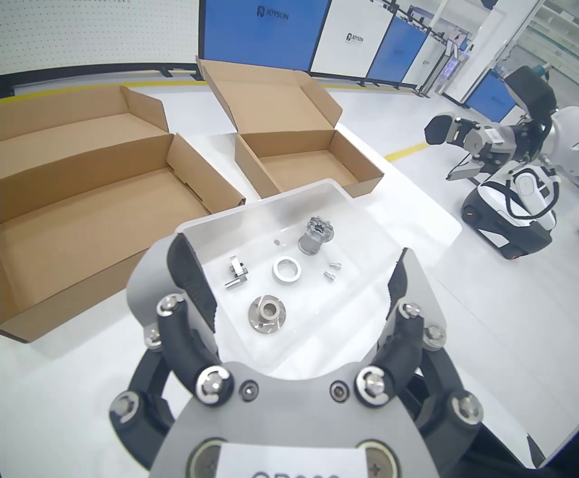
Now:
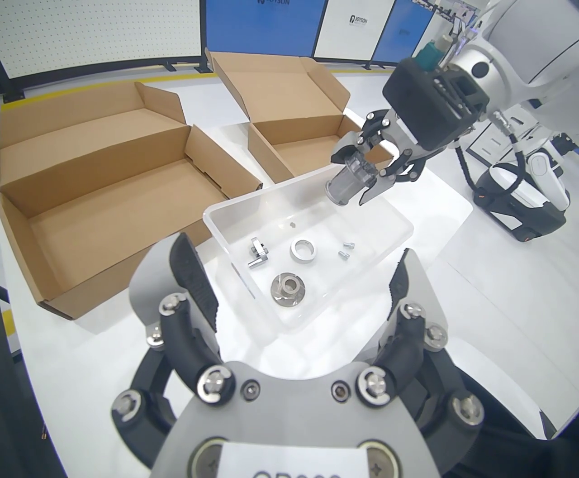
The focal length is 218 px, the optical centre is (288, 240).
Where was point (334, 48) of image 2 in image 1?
[330, 64]
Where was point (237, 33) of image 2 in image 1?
[235, 43]
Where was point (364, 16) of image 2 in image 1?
[360, 34]
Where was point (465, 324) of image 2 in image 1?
[453, 343]
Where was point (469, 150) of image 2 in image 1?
[458, 169]
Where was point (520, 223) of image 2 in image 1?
[507, 241]
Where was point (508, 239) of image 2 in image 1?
[495, 256]
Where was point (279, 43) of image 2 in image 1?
[276, 56]
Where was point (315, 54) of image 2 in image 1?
[312, 69]
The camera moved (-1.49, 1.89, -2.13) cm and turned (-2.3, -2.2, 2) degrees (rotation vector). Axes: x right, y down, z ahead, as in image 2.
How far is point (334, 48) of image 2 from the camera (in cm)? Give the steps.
Same point in image 1: (330, 64)
Lens distortion: too large to triangulate
Depth by eye: about 267.0 cm
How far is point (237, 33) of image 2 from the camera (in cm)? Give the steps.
Same point in image 1: (235, 43)
Lens distortion: too large to triangulate
Depth by eye: about 185.6 cm
